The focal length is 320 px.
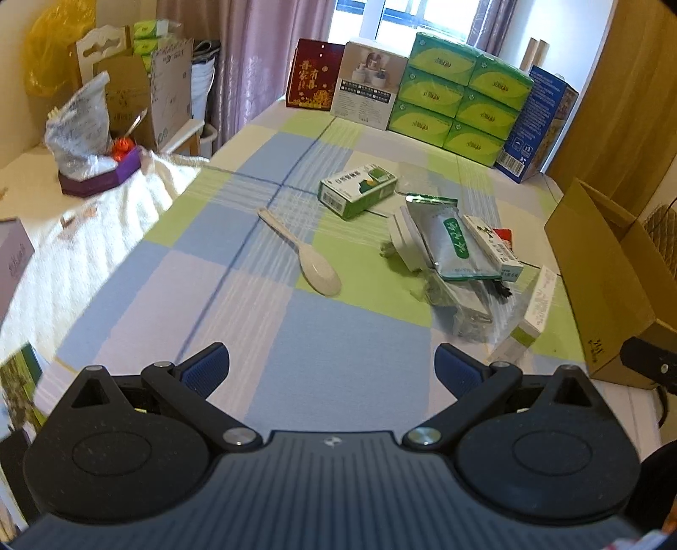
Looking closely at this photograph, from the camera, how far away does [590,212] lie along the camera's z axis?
0.38m

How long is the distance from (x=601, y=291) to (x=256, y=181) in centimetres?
52.3

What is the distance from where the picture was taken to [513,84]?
1.613 feet

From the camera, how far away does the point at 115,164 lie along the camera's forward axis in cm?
74.7

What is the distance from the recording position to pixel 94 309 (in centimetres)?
24.7

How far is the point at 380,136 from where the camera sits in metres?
0.62

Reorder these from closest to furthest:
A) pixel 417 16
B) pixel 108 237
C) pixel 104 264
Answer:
pixel 104 264 → pixel 108 237 → pixel 417 16

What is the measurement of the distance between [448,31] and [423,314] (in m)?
1.74

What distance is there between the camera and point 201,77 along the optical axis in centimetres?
117.0

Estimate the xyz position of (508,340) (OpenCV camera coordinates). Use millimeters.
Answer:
(174, 69, 275)

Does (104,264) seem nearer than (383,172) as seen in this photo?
No

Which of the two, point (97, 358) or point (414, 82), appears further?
point (414, 82)

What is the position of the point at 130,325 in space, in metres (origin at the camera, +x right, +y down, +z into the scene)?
(-0.188, 0.051, 0.248)

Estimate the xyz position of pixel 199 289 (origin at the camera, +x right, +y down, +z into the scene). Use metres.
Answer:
(-0.132, 0.019, 0.293)

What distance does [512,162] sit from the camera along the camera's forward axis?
24.61 inches

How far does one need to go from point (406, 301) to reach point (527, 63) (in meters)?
1.11

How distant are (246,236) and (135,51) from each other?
1.27 m

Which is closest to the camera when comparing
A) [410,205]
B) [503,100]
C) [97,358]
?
[97,358]

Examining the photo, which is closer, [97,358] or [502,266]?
[97,358]

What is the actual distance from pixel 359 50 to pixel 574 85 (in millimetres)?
637

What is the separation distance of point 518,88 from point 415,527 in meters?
0.72

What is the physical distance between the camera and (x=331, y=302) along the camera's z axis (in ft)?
1.04

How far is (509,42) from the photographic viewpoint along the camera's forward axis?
0.98 metres
